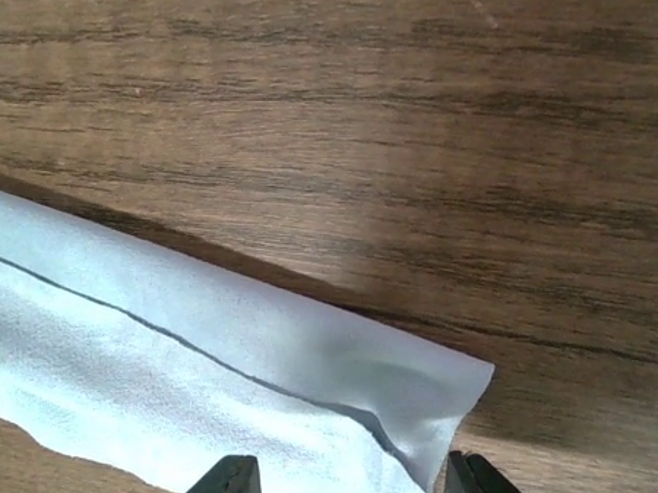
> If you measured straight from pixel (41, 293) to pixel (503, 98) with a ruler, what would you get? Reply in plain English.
roughly 0.100 m
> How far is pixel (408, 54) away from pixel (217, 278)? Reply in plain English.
About 0.053 m, straight-line.
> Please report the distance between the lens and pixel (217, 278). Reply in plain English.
About 0.109 m.
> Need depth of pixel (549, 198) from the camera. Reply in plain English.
Pixel (549, 198) sits about 0.089 m away.
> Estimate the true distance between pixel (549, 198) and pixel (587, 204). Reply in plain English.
Best guess: 0.006 m.
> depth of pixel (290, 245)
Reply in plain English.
Estimated at 0.104 m.
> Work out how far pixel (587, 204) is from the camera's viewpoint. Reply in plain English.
I'd say 0.087 m.
